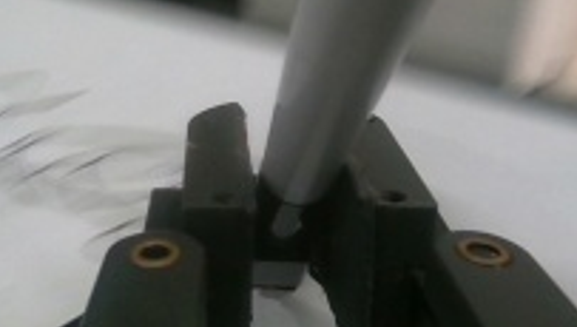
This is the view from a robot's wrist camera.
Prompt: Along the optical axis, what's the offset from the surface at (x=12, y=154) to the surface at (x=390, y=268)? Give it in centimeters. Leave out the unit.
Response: -9.4

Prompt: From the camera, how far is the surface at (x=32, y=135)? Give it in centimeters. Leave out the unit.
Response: 17.6

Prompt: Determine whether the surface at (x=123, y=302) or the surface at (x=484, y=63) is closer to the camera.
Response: surface at (x=123, y=302)

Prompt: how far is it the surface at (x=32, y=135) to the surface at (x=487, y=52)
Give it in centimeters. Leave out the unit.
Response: 141.8

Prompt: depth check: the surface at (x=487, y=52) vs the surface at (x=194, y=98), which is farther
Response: surface at (x=487, y=52)

